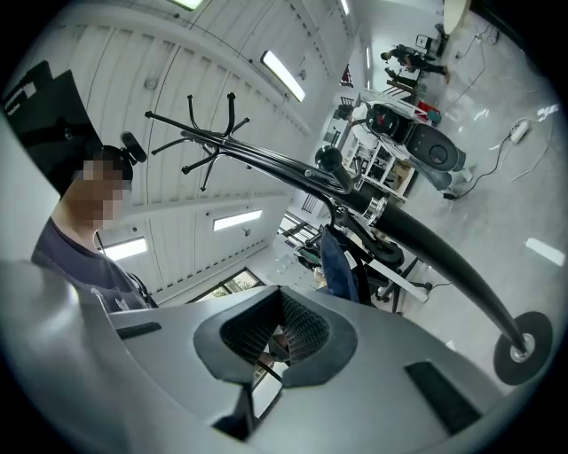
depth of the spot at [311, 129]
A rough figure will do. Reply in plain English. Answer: It's 3.2 m away.
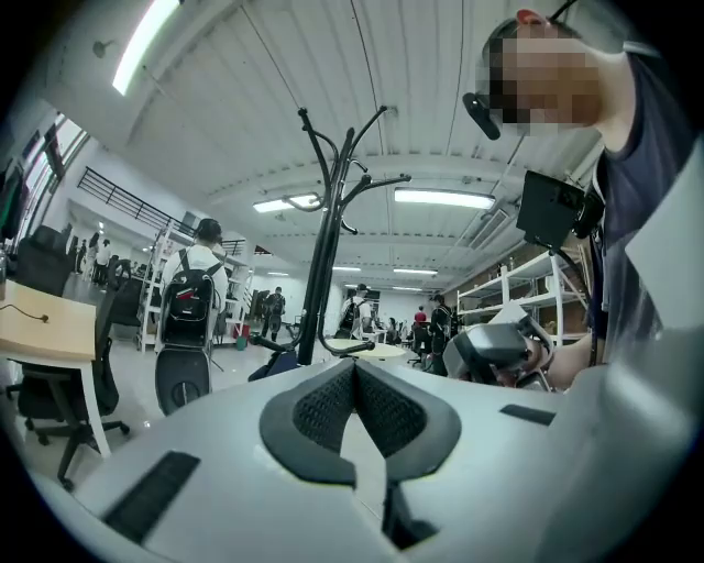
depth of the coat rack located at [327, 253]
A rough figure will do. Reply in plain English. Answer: It's 0.4 m away.
